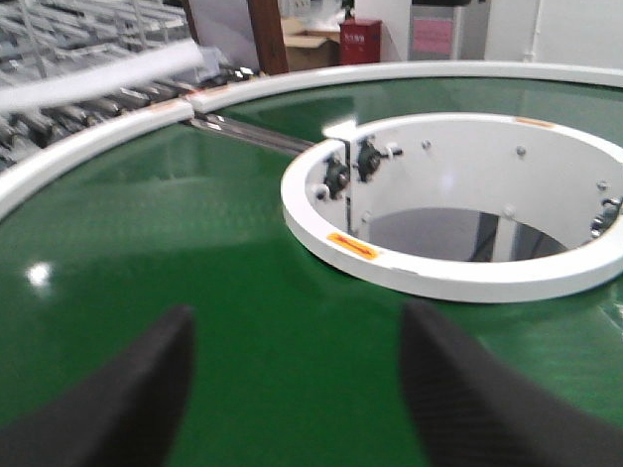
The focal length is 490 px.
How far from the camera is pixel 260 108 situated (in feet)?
4.45

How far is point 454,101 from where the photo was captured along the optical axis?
1.32 m

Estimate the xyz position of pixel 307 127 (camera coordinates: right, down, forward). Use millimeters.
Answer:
(-12, -265, 1212)

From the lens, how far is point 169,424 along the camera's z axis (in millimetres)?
102

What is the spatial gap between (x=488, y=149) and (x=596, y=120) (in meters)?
0.29

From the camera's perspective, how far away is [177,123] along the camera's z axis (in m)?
1.27

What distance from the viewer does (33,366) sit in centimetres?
55.6

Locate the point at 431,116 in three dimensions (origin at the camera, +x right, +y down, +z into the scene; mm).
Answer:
(268, -264, 1104)

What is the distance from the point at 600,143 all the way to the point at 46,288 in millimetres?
959

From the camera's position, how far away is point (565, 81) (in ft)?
4.64

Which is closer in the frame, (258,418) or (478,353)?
(478,353)

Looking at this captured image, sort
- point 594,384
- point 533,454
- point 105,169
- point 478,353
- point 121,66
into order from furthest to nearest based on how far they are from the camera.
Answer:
point 121,66 → point 105,169 → point 594,384 → point 478,353 → point 533,454

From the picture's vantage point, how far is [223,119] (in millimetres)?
1278

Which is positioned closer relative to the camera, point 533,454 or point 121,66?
point 533,454

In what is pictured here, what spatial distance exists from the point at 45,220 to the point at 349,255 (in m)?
0.55

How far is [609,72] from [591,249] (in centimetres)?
97.8

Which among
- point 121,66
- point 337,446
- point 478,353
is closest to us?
point 478,353

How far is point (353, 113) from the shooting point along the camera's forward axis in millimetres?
1289

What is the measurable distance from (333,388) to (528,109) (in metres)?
1.00

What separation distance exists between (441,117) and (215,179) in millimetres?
522

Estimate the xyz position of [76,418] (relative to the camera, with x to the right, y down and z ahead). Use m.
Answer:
(-0.034, 0.027, 0.071)

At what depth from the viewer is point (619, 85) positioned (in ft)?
4.39

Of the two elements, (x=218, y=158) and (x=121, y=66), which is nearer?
(x=218, y=158)
